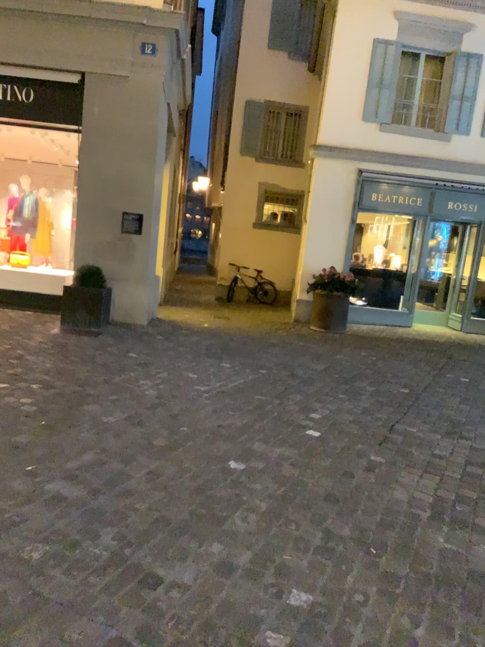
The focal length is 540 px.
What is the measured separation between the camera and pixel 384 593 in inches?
81.7

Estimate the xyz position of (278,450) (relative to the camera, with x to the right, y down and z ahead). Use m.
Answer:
(0.23, 0.84, 3.38)

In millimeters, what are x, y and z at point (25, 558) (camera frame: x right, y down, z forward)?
(-837, 937, 2086)

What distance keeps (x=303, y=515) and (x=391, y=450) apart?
1197mm

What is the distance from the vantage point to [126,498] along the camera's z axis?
8.50 feet

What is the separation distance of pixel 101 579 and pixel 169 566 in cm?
26

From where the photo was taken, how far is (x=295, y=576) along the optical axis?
213 centimetres

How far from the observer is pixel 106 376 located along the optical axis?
4520mm

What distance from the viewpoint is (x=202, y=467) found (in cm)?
302

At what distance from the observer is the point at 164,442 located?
331cm

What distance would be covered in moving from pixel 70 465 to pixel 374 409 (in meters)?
2.56

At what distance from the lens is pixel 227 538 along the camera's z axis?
7.68 ft

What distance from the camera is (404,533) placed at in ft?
8.28

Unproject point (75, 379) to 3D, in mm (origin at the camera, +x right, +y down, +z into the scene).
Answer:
(-1346, 509, 4375)

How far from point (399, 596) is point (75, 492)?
4.97ft

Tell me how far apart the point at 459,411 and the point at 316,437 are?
1.63 meters

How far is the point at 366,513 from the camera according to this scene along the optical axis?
2.68m
